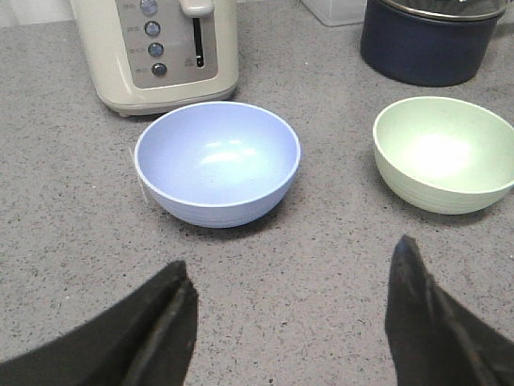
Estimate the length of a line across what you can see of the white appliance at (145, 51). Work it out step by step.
Physical span ≈ 14.3 cm
Opposite edges: (85, 51), (237, 51)
Span in the image = 237 - 85 = 152 px
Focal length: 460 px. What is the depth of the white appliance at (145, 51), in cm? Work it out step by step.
Depth = focal length × physical span / span in the image = 460 × 14.3 / 152 = 43.3 cm
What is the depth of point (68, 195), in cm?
40.9
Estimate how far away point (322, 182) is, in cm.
44.1
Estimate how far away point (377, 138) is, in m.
0.427
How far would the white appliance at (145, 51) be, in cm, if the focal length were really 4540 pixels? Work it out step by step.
Depth = focal length × physical span / span in the image = 4540 × 14.3 / 152 = 427.1 cm
